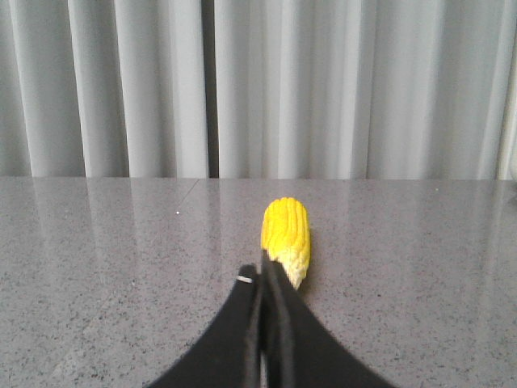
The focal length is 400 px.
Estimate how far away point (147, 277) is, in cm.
38.1
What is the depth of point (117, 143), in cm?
78.7
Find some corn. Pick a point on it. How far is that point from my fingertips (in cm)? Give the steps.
Where the fingertips would meet: pixel (266, 293), depth ≈ 11.7 cm
Corn: pixel (287, 234), depth ≈ 36.9 cm
Forward = object depth - fingertip depth = 36.9 - 11.7 = 25.2 cm
Right of the fingertips ≈ 2.6 cm
Down from the fingertips ≈ 1.5 cm
Distance = √(forward² + right² + down²) = √(25.2² + 2.6² + 1.5²) = 25.4 cm
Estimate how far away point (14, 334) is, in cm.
30.0
